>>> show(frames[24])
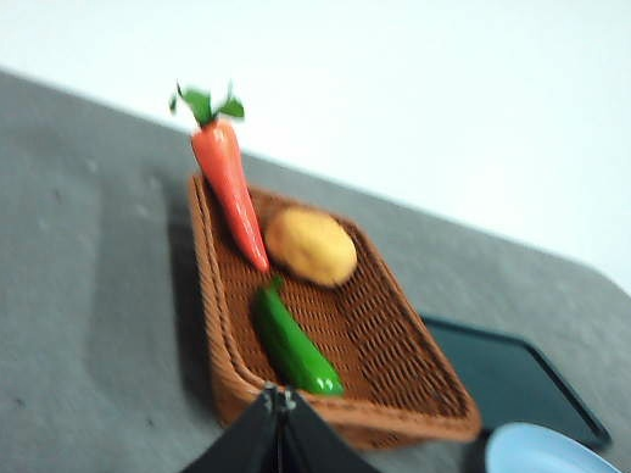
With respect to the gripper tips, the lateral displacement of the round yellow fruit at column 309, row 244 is 28mm to the right.
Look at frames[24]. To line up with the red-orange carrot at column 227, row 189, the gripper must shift left.
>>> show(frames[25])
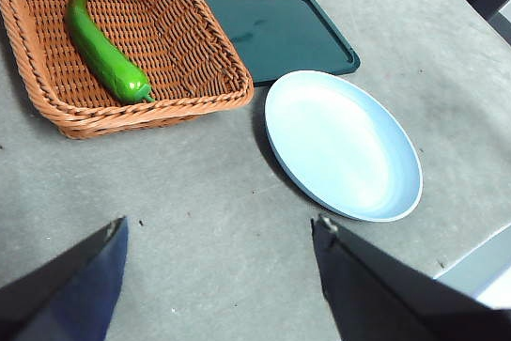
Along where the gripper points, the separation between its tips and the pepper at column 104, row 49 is 267mm.
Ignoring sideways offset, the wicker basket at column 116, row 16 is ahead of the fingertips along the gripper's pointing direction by 359mm.
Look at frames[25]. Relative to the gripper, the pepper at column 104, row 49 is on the left.
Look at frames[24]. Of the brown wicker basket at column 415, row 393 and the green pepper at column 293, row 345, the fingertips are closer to the green pepper.
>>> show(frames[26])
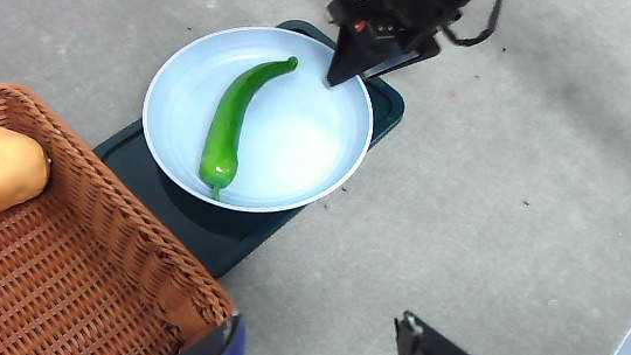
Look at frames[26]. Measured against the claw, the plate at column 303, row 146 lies left.
